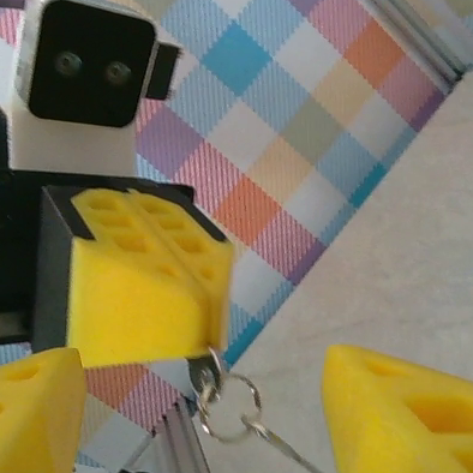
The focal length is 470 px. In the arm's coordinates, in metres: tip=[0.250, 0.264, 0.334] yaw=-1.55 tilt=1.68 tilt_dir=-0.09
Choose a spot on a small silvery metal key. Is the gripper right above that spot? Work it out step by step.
Small silvery metal key: at (208, 371)
Spot straight below the gripper: below the picture
Gap right in the picture ≈ -0.010 m
Gap up in the picture ≈ 0.018 m
Picture right, in the arm's axes = (cos(yaw), sin(yaw)) = (cos(-1.55), sin(-1.55)) = (0.021, -1.000)
Picture up, in the arm's axes = (-sin(yaw), cos(yaw)) = (1.000, 0.021)
Move = gap right × picture right + gap up × picture up = -0.010 × (0.021, -1.000) + 0.018 × (1.000, 0.021) = (0.018, 0.010) m
Goal = tip + move = (0.250, 0.264) + (0.018, 0.010) = (0.268, 0.274) m
Distance to move = √(0.018² + 0.010²) = 0.021 m
Lined up (within 0.02 m)? 0.021 ≥ 0.02, so no
